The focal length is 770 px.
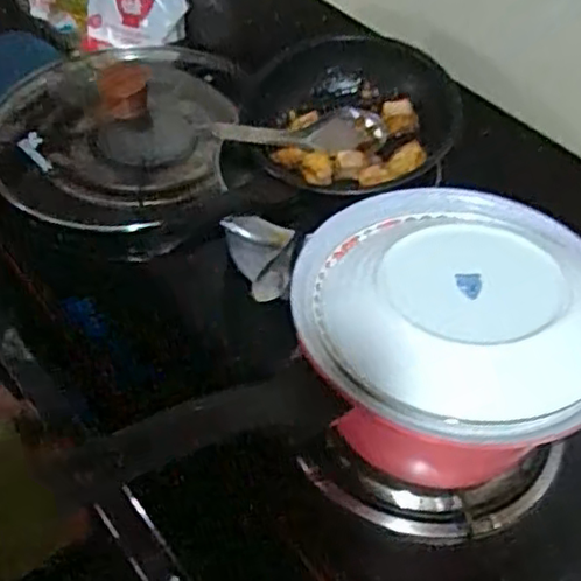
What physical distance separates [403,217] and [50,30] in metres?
0.776

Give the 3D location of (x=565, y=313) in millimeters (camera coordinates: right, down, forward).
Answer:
(154, 13, 434)

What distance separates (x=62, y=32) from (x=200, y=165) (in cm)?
48.0

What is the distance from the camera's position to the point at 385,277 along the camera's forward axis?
0.462m

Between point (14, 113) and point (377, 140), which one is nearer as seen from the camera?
point (377, 140)

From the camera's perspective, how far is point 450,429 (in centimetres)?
41.9

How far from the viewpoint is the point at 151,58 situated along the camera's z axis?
871 millimetres

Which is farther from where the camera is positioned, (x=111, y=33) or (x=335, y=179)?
(x=111, y=33)

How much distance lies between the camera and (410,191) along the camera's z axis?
21.28 inches

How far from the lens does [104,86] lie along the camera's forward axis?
2.654 feet

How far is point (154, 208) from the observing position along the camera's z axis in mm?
712

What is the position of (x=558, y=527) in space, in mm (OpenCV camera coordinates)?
(204, 181, 586)

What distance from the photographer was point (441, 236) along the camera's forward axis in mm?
494

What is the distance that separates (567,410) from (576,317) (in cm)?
5.2

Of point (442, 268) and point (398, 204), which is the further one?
point (398, 204)

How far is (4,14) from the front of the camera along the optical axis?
119.4cm

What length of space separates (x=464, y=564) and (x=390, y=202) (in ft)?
0.889

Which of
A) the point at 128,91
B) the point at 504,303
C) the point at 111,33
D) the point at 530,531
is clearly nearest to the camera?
the point at 504,303

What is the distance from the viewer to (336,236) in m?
0.516

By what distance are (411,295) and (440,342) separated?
35mm

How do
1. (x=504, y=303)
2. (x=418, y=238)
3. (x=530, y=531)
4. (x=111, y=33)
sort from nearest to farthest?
(x=504, y=303) → (x=418, y=238) → (x=530, y=531) → (x=111, y=33)

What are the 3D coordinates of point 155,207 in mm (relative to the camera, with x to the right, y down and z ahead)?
(-125, -78, 712)

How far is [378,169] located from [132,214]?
24.8 centimetres
